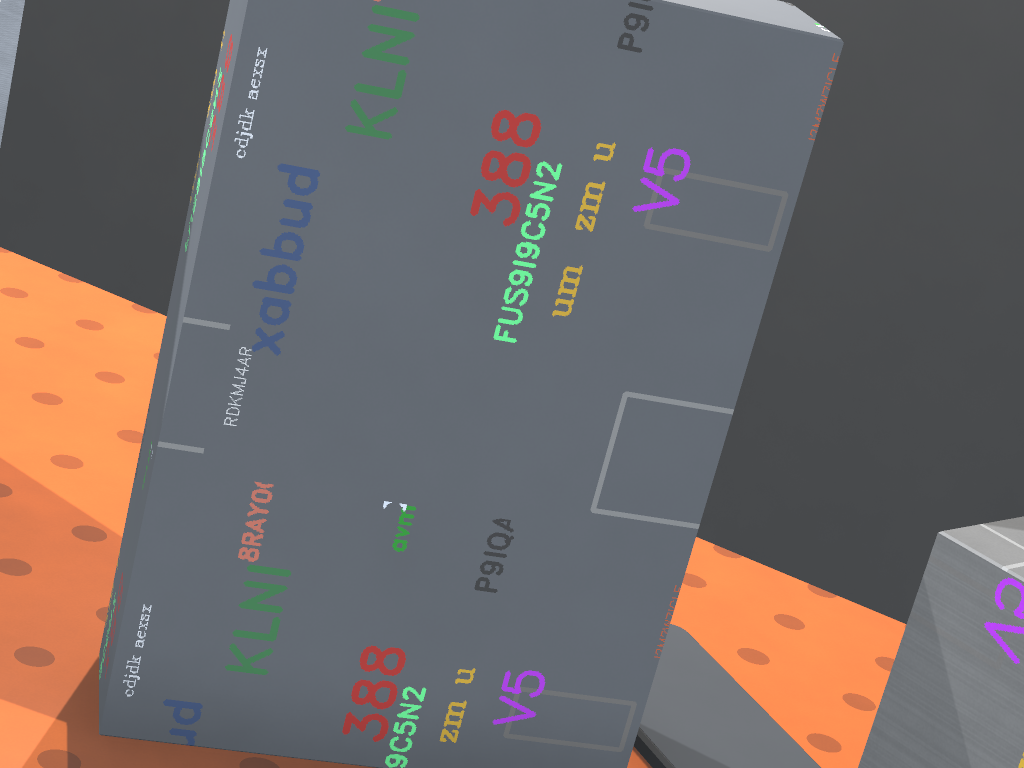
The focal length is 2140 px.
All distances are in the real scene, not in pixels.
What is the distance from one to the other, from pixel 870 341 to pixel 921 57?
15.6 cm

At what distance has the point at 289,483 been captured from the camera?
2.342 ft

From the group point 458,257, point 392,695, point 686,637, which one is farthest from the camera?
point 686,637

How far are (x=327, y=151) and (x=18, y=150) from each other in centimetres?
76.7

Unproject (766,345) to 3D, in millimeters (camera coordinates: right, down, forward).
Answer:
(142, -22, 1194)

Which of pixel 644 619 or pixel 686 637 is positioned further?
pixel 686 637

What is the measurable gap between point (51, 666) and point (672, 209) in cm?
28.0

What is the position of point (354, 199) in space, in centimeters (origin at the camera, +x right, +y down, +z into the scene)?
(-5.0, -5.9, 68.1)

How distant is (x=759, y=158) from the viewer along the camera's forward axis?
0.700m

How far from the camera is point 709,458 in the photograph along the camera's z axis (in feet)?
2.422

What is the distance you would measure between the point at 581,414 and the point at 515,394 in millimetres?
24

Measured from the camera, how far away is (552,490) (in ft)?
2.402

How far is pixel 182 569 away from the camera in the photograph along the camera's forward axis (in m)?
0.719

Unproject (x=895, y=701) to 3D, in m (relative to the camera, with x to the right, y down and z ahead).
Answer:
(0.120, 0.099, 0.669)

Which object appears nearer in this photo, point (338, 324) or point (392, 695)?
point (338, 324)

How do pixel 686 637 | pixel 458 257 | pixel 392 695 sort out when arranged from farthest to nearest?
pixel 686 637 → pixel 392 695 → pixel 458 257

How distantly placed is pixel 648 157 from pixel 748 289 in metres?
0.059

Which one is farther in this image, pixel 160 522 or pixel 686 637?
pixel 686 637

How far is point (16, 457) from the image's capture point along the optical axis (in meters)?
0.932

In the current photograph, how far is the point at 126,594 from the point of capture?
0.722 metres

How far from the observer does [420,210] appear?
0.686 m

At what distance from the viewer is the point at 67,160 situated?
137.5cm

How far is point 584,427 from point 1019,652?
0.168m
